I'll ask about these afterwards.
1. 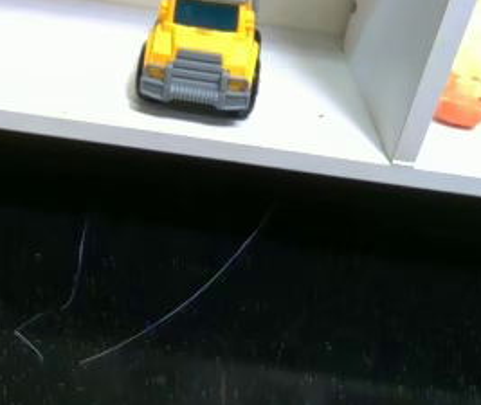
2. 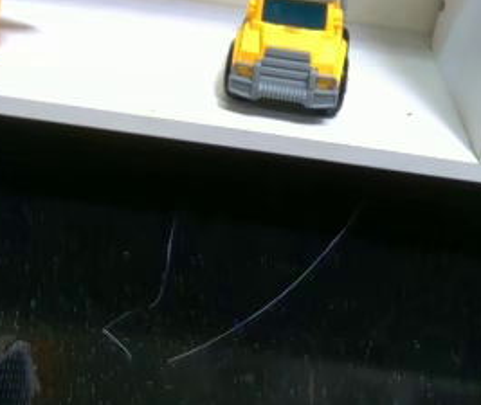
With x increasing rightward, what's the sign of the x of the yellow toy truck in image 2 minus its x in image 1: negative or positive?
positive

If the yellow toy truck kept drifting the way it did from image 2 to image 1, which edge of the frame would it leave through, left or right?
left

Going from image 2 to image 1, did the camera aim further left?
no

